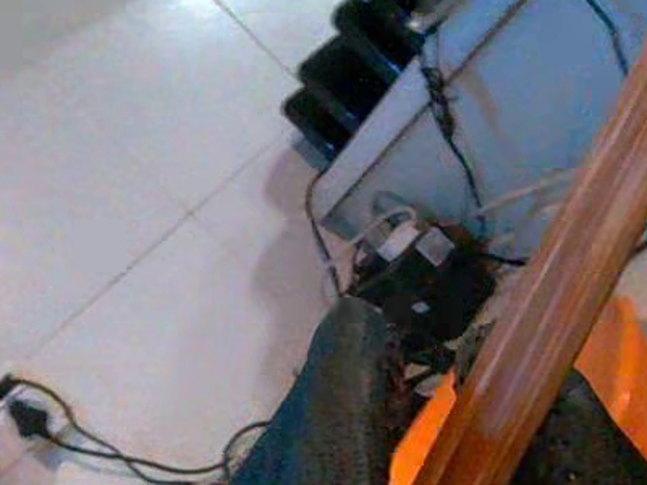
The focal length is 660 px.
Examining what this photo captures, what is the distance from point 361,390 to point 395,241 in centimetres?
65.3

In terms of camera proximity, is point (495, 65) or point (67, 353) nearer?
point (495, 65)

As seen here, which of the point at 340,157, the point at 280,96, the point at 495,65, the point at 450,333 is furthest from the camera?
the point at 280,96

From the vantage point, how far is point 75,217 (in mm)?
823

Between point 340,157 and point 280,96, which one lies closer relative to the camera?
point 340,157

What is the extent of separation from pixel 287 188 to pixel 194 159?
0.129 m

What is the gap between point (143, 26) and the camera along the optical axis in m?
0.932

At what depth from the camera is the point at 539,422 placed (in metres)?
0.069

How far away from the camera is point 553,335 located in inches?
2.76

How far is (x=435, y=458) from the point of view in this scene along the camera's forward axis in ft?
0.240

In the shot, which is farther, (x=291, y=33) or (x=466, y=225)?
(x=291, y=33)

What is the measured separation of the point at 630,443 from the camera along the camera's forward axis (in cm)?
6.6

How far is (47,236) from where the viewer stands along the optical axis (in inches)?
31.73

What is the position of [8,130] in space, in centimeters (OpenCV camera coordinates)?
(-38.2, -13.6, 83.6)

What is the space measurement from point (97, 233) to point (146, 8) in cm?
33.5

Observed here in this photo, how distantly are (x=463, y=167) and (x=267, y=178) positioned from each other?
331mm

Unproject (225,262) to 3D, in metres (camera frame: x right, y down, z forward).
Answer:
(-0.126, 0.027, 0.861)

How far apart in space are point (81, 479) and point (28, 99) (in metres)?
0.471

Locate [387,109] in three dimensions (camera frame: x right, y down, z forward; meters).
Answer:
(0.067, -0.136, 0.668)

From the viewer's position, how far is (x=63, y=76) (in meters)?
0.878

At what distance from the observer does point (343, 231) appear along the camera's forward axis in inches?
36.20

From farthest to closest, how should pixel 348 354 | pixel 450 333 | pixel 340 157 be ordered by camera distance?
pixel 340 157 → pixel 450 333 → pixel 348 354

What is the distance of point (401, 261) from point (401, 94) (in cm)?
17.7
